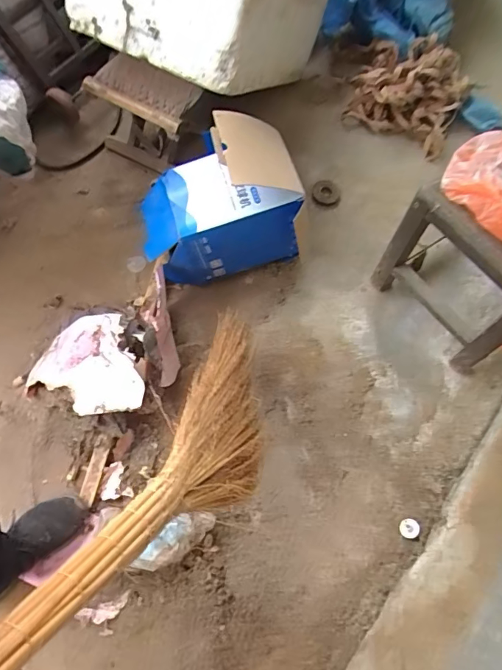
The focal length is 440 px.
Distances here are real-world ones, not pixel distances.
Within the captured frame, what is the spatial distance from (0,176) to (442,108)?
1.107m

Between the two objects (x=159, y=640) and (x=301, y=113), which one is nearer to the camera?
(x=159, y=640)

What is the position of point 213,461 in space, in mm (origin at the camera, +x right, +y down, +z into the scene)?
(-57, 195, 687)

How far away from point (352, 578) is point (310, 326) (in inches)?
20.38

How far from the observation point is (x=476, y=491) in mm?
852

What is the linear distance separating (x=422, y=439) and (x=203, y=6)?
2.998ft

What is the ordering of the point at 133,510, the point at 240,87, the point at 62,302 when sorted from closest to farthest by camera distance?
the point at 133,510 < the point at 240,87 < the point at 62,302

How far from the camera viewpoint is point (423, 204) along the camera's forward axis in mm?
745

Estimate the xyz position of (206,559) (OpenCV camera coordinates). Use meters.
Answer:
(-0.086, 0.435, 0.861)

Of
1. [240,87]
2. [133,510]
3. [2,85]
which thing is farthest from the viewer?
[240,87]

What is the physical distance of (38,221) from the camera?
112.5cm

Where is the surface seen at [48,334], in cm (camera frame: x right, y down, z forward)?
(-46.2, -0.1, 101.4)

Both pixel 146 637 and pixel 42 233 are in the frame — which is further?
pixel 42 233

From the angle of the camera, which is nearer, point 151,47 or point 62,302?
point 151,47

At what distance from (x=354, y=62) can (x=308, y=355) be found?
29.43 inches

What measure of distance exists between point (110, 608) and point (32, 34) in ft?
4.563

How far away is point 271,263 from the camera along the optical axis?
1056 mm

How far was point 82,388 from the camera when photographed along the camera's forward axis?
886mm

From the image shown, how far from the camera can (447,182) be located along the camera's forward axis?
2.386 feet

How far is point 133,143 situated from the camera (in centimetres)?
117.0

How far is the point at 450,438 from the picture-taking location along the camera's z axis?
927mm

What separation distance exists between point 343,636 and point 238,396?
48.7 cm

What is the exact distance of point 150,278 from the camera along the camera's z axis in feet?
3.359
